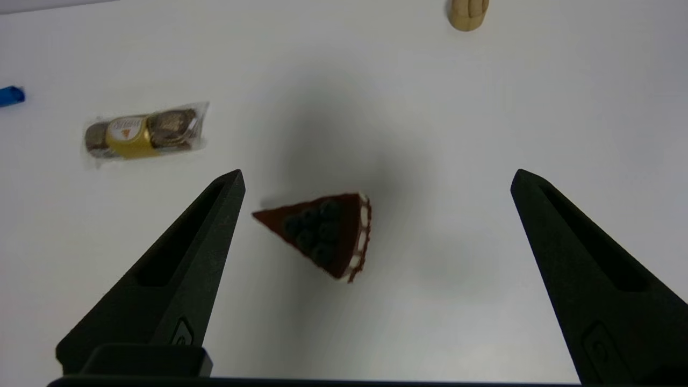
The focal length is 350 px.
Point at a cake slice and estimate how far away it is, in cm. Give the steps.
Location: (323, 224)
Opposite edges: (300, 251), (343, 194)
Size in the image = √((343 − 300)² + (251 − 194)²) = 71 px
True size ≈ 5.6 cm
Distance from the camera = focal length × true size ÷ size in the image = 350 × 5.6 ÷ 71 = 27.6 cm
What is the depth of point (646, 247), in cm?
27.8
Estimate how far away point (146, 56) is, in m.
0.391
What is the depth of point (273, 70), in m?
0.363
